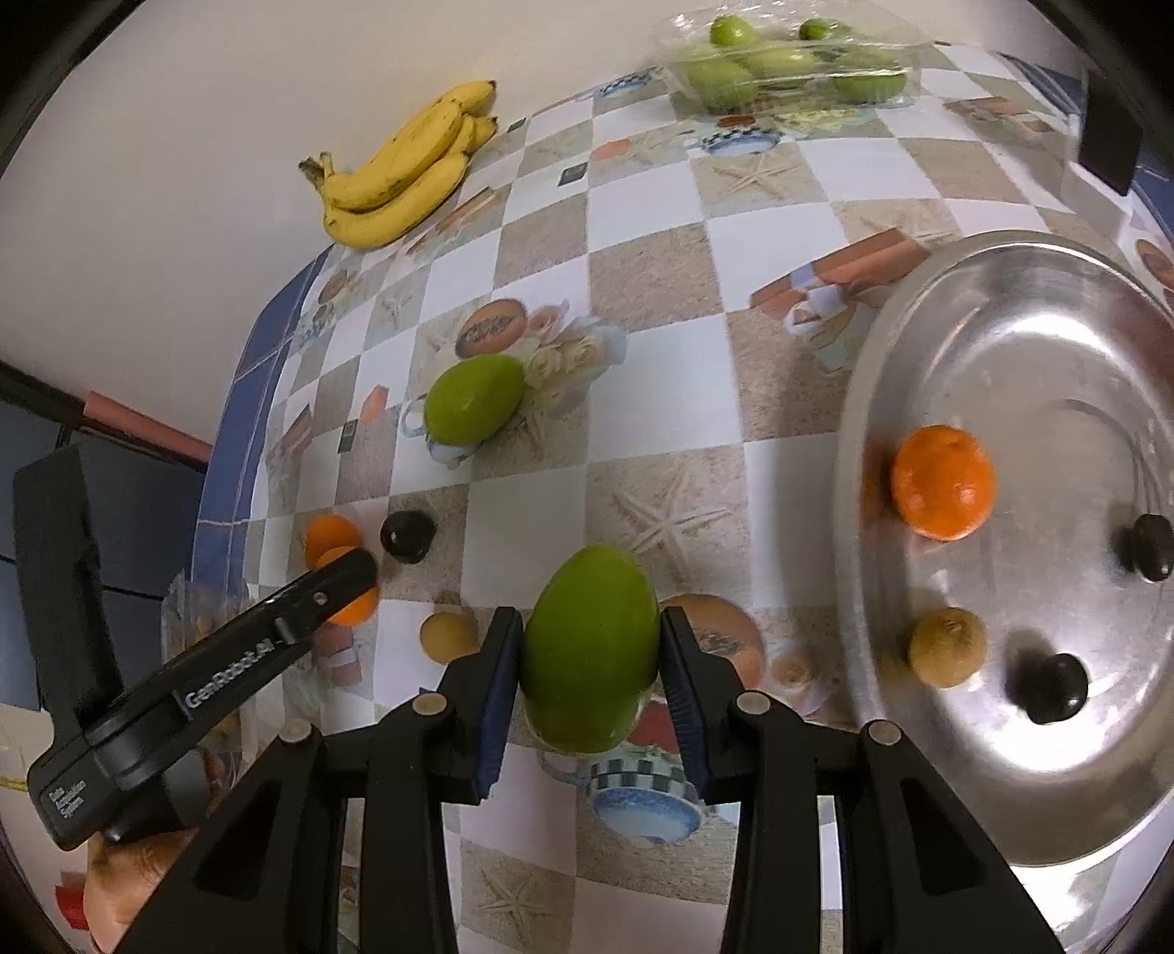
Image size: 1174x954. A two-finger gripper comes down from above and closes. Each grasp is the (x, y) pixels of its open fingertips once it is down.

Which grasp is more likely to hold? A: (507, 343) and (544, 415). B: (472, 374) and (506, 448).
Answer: B

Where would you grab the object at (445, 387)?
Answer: [[471, 473], [495, 352]]

